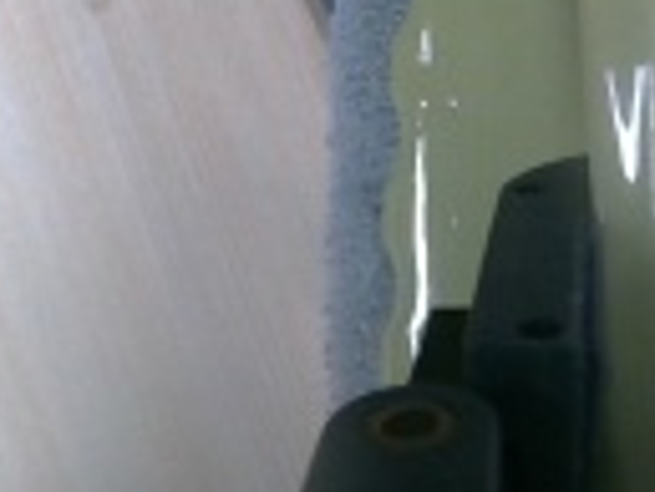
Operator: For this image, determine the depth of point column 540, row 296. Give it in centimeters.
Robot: ~8.0 centimeters.
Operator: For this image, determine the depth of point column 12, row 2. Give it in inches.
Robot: ~9.9 inches.
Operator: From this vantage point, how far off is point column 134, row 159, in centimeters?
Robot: ~24.9 centimeters.
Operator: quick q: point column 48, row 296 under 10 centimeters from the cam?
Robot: No.
